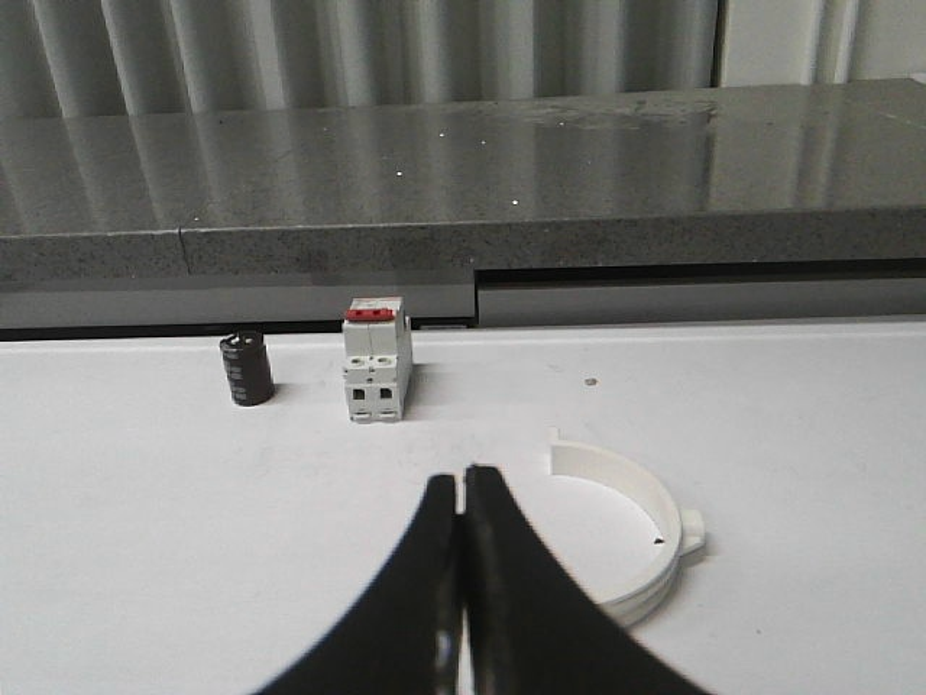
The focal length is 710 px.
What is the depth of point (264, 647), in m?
0.321
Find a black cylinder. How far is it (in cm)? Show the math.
Pixel: (242, 348)
Edge pixels: (239, 331), (255, 405)
Size in the image = sqrt((255 - 239)^2 + (405 - 331)^2) = 76 px
Physical size ≈ 5.3 cm
Distance = focal length * physical size / size in the image = 710 * 5.3 / 76 = 49.5 cm
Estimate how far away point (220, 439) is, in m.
0.470
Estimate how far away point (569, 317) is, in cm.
59.2
